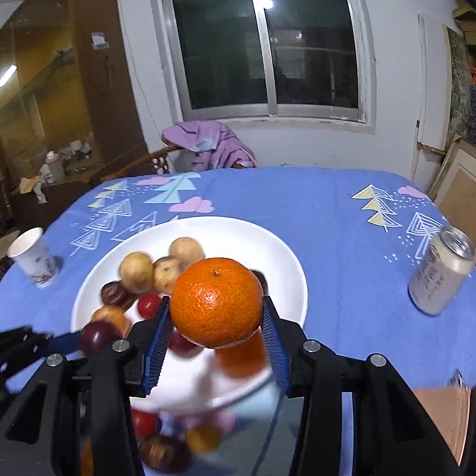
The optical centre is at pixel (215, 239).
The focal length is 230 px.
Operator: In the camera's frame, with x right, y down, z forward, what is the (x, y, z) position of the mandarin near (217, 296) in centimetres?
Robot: 0.0, 2.3, 9.8
